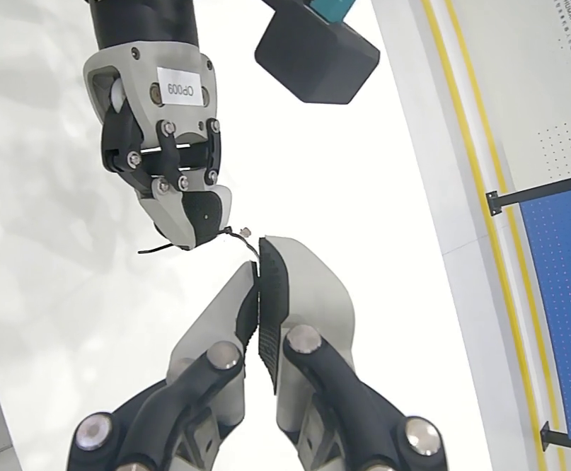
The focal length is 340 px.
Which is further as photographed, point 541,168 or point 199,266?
point 541,168

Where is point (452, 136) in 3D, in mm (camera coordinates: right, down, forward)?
(775, -453, 1634)

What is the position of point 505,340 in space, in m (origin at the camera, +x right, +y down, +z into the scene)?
(1.050, 0.517, 1.657)

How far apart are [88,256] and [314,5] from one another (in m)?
0.256

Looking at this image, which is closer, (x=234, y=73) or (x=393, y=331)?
(x=234, y=73)

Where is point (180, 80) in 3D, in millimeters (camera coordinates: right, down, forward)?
(-62, -88, 194)

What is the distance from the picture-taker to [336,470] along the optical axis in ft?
0.200

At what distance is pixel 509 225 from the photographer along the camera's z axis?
1699 mm

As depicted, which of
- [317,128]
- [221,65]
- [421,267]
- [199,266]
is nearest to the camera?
[199,266]

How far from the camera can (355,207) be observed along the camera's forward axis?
476 mm

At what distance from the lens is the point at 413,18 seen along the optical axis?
5.303ft

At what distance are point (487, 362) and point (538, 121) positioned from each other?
1.109m

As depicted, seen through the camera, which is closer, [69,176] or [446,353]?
[69,176]

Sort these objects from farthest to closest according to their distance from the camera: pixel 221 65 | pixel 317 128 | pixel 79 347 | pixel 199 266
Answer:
pixel 317 128 → pixel 221 65 → pixel 199 266 → pixel 79 347

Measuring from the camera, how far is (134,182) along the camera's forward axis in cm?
19.4

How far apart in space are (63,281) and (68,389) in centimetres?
8.5

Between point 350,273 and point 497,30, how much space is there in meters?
1.739

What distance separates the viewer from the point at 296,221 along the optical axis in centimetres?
41.7

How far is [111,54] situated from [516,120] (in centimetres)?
190.4

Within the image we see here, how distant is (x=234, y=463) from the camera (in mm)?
321

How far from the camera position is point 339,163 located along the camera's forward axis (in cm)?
47.1

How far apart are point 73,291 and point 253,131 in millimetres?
248

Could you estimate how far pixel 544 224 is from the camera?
159.7cm
